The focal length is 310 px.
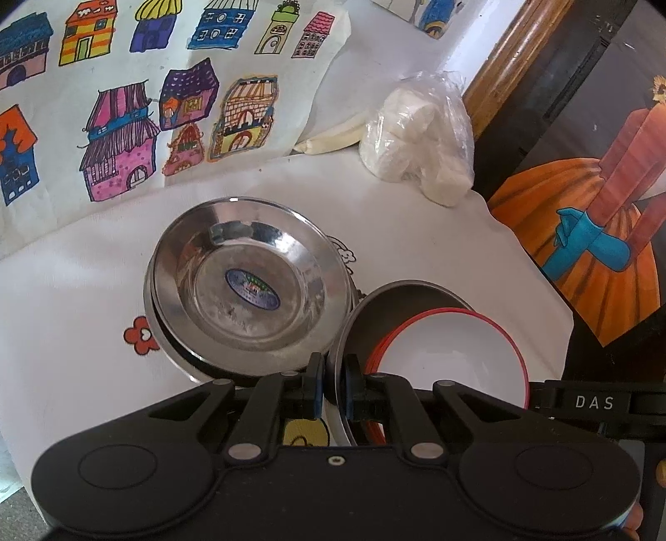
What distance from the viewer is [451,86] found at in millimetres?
361

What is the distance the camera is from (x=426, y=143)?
1.364 ft

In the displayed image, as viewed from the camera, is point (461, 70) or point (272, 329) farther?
point (461, 70)

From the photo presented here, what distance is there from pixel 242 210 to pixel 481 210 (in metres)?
0.479

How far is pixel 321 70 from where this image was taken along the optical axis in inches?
12.32

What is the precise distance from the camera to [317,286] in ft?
0.864

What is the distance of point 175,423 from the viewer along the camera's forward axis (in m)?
0.065

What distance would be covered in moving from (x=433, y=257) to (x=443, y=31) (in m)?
0.418

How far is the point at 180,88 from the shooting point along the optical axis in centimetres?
20.3

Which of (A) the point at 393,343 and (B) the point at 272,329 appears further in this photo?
(B) the point at 272,329

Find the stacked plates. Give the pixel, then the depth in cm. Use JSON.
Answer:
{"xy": [249, 287], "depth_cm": 24.9}

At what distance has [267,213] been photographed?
0.271 meters

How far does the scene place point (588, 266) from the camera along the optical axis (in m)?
0.657

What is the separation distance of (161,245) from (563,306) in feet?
2.189

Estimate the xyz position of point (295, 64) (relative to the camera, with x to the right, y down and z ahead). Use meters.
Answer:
(-0.045, -0.246, 0.279)

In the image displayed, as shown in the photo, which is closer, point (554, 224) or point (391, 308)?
point (391, 308)

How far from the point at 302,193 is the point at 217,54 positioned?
193 millimetres

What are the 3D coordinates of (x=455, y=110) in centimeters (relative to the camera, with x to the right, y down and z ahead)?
(17.1, -25.1, 37.0)
